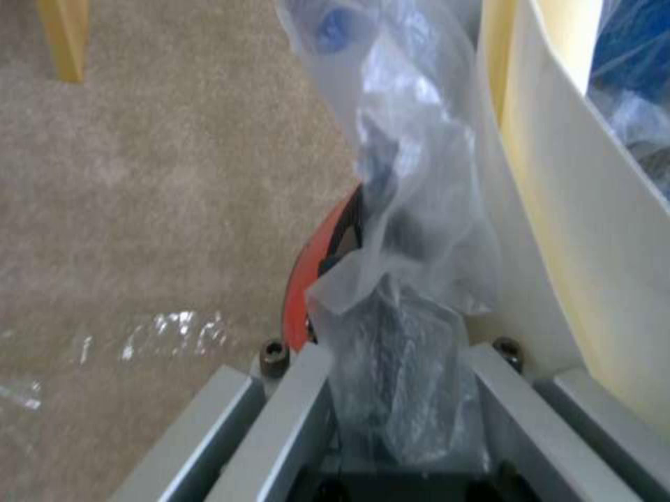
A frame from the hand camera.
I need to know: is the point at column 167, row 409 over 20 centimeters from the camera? yes
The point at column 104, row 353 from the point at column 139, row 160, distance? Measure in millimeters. 211
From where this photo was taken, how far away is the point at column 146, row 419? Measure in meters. 0.397
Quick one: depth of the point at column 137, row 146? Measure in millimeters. 500
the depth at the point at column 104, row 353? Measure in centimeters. 40.2
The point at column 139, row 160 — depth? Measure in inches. 19.5
